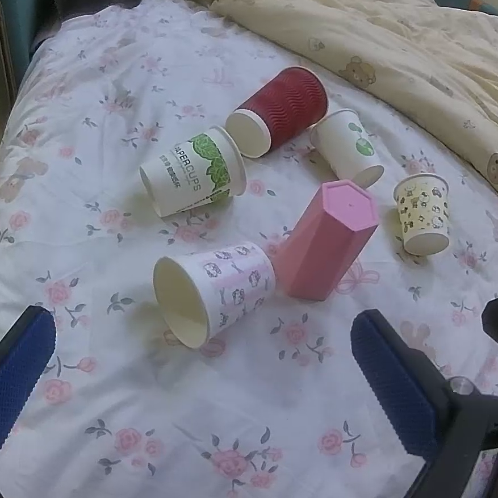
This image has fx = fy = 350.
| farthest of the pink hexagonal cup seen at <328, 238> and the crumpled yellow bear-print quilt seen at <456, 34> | crumpled yellow bear-print quilt |
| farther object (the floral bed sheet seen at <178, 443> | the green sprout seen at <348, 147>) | green sprout |
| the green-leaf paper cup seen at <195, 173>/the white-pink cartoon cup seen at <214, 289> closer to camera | white-pink cartoon cup |
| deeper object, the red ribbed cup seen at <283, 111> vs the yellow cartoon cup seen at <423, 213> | red ribbed cup |
